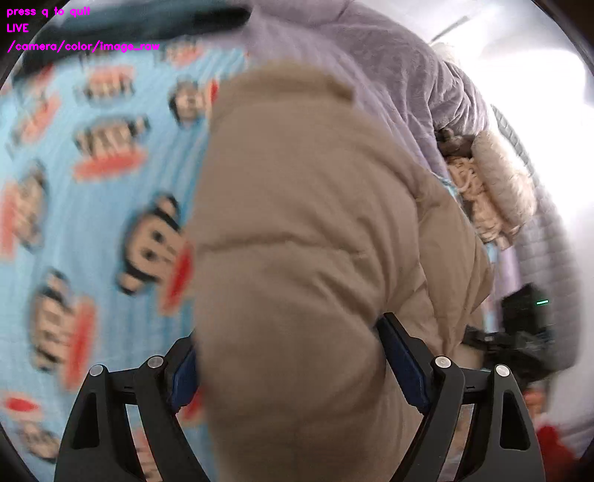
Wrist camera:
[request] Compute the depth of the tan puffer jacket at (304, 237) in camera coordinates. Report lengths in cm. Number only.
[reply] 9.6
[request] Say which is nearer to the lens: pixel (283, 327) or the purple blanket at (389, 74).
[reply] pixel (283, 327)
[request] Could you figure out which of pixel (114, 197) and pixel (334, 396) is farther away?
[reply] pixel (114, 197)
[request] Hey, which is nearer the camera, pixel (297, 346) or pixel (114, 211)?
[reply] pixel (297, 346)
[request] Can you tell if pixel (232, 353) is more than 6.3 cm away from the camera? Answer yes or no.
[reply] yes
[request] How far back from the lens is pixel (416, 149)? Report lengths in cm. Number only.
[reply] 51.4
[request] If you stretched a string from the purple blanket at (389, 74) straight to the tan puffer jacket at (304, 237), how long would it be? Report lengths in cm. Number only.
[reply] 72.3
